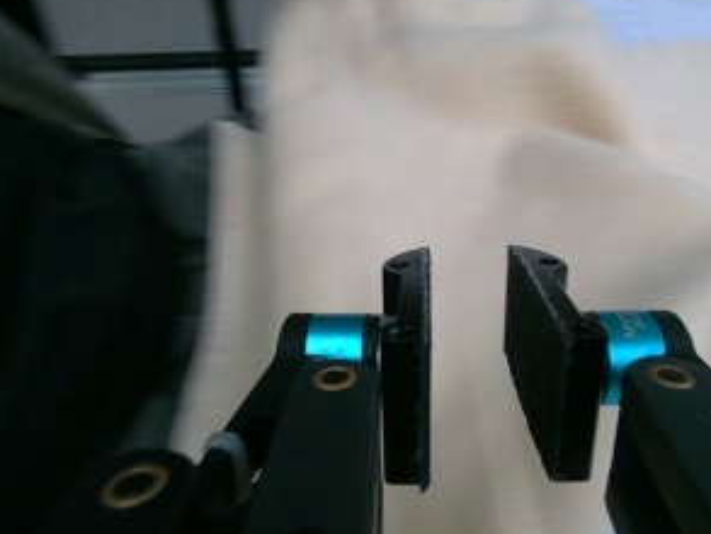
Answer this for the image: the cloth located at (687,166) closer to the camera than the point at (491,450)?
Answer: Nope
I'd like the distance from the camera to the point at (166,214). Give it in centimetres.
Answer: About 34.8 centimetres from the camera.
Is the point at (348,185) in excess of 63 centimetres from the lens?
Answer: Nope
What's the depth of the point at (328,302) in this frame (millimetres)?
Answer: That's 230 millimetres.
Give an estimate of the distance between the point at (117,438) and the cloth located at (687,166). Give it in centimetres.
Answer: It's about 32.3 centimetres.
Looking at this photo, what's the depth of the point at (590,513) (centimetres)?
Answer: 17.4 centimetres or so.
